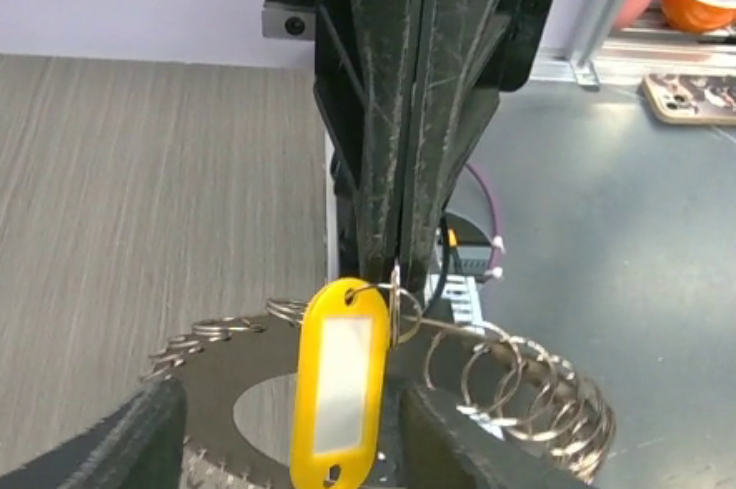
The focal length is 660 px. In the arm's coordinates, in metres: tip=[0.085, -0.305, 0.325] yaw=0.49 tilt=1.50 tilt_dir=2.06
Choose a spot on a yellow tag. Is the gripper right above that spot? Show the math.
Yellow tag: pixel (345, 320)
Spot straight below the gripper: (289, 391)
Offset right in the image ≈ 0.010 m
Offset up in the image ≈ 0.005 m
Image right, in the arm's axes = (cos(yaw), sin(yaw)) = (cos(0.49), sin(0.49)) = (0.882, 0.471)
Image up, in the arm's axes = (-sin(yaw), cos(yaw)) = (-0.471, 0.882)
Move = offset right × image right + offset up × image up = 0.010 × (0.882, 0.471) + 0.005 × (-0.471, 0.882) = (0.006, 0.009) m
Goal = tip + move = (0.085, -0.305) + (0.006, 0.009) = (0.091, -0.296) m
Length of the move = √(0.006² + 0.009²) = 0.011 m
Lined up (within 0.02 m)? 0.011 < 0.02, so yes
